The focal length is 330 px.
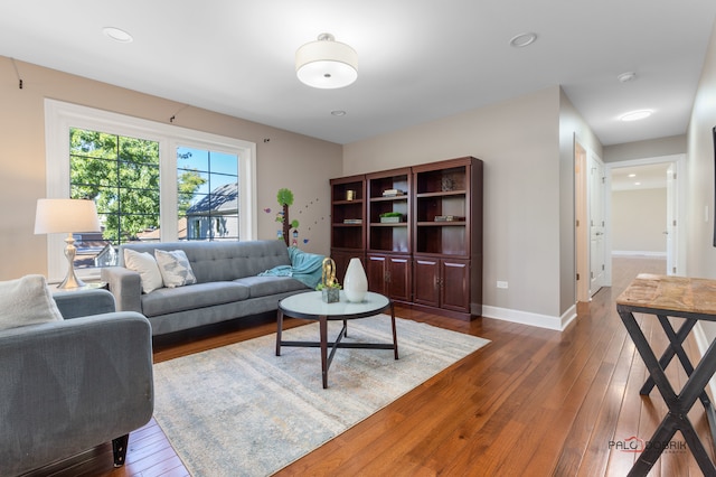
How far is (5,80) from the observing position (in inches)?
111

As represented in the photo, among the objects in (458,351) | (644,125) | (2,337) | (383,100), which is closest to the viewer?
(2,337)

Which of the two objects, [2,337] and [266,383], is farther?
[266,383]

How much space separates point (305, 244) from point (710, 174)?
4.52m

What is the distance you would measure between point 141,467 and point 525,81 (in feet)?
13.7

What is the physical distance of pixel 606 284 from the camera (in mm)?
5879

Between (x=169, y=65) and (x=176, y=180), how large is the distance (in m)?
1.37

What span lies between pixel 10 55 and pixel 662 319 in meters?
5.12

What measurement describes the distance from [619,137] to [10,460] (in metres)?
7.41

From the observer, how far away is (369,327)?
342cm

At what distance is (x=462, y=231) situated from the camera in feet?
13.9

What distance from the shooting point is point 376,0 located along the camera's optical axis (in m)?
2.13

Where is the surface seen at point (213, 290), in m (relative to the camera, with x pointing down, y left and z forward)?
(0.51, 1.42, 3.19)

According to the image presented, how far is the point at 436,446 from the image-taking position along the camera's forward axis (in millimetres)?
1594

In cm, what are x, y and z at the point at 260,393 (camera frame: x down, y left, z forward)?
(99, 63, 209)

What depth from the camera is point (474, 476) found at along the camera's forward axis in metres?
1.39

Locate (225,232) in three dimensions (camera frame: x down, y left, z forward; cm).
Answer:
(-8, 180, 444)

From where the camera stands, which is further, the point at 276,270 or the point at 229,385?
the point at 276,270

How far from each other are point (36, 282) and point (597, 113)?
5626 millimetres

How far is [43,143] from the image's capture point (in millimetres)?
3012

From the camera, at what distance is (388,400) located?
78.8 inches

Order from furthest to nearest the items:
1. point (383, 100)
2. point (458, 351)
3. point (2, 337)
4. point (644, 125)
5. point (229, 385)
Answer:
point (644, 125)
point (383, 100)
point (458, 351)
point (229, 385)
point (2, 337)

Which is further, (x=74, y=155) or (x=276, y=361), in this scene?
(x=74, y=155)
